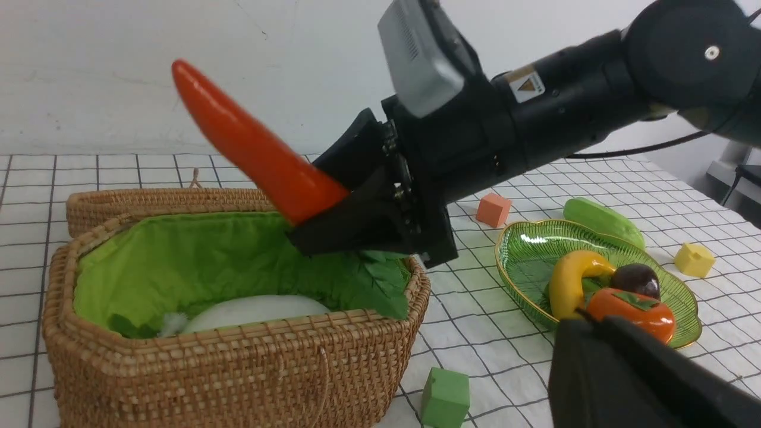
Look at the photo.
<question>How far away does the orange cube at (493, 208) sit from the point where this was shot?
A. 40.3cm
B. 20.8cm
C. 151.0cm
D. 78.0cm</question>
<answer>D.</answer>
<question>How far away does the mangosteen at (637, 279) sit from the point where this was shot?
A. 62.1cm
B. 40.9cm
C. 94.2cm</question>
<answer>A.</answer>
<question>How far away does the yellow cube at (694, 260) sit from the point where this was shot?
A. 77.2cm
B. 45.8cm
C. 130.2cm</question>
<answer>A.</answer>
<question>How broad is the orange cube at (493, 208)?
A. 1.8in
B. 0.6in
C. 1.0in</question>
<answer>A.</answer>
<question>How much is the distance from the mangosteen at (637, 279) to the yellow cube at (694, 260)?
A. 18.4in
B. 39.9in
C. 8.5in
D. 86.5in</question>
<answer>C.</answer>
